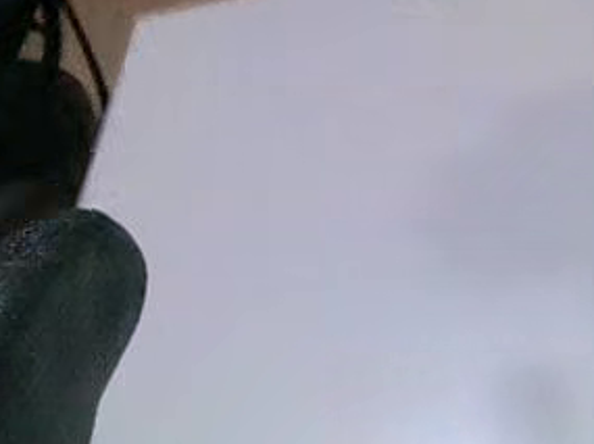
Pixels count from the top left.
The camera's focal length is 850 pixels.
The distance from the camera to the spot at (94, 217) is 97 millimeters.
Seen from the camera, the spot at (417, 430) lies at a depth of 299 millimeters.
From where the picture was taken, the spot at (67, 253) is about 87 millimeters away.
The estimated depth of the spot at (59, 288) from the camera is 82 millimeters.
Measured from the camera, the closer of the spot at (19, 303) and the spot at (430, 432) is the spot at (19, 303).
